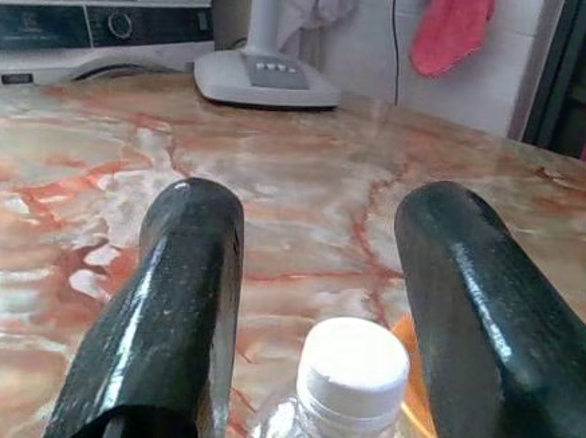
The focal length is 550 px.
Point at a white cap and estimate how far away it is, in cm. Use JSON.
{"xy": [353, 370], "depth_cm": 14.6}
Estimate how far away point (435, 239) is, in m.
0.087
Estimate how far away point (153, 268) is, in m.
0.072
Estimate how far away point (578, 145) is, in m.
1.019
